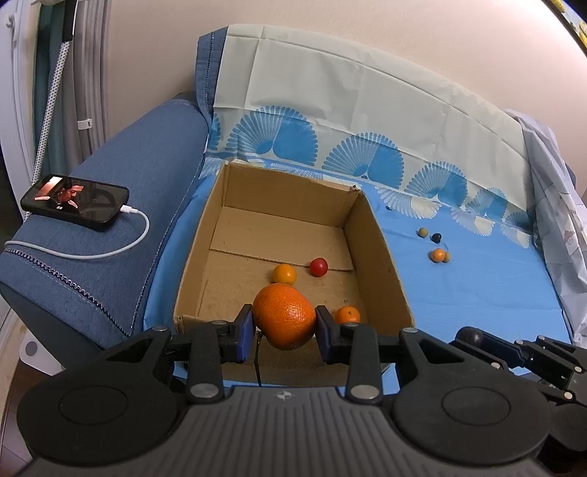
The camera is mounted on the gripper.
- Along the viewing direction, how far away is the red fruit at column 318, row 266, in cm? Tell me briefly.
- About 46.3 centimeters from the camera.
- Report the point-to-point distance between the small orange fruit at column 284, row 273 and the open cardboard box at column 380, row 257. Give it in cm. Answer in a sentence.
- I get 15.6 centimeters.
- Roughly how much farther back than the small orange fruit at column 284, row 273 is the blue sheet at column 477, row 286, in cm? Tell me briefly.
- Roughly 15.7 centimeters farther from the camera.
- When you look at this photo, can you tell me which of the two, pixel column 477, row 277 or the open cardboard box at column 380, row 257, is positioned farther away from the camera that took it? Answer in a sentence.
- My answer is pixel column 477, row 277.
